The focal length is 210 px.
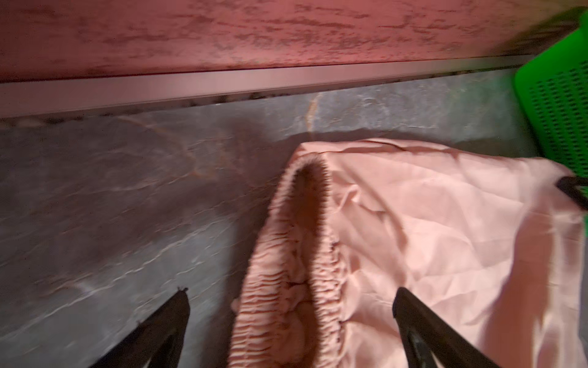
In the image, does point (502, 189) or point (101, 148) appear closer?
point (101, 148)

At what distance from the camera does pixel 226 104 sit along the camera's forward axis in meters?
0.167

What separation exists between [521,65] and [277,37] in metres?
0.554

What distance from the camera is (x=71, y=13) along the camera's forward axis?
110 mm

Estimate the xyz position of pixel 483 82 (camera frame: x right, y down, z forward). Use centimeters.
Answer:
(31.9, -15.5, 34.3)

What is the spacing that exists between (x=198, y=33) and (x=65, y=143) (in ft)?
0.348

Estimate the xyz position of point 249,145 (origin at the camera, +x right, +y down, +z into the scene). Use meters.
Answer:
(-0.034, -0.028, 0.169)

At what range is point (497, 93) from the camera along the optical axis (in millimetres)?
356

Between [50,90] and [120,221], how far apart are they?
0.305 ft

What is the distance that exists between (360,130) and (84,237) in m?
0.232

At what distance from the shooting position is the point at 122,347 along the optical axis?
0.064 meters

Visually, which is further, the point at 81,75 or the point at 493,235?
the point at 493,235

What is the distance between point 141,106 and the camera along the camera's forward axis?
14.9 cm

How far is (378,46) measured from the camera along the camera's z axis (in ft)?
0.784

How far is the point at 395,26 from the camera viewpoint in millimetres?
212

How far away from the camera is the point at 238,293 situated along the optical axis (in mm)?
147

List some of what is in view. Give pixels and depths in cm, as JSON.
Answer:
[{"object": "gathered waistband", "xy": [286, 286], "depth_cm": 14.0}]

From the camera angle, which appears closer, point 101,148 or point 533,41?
point 101,148
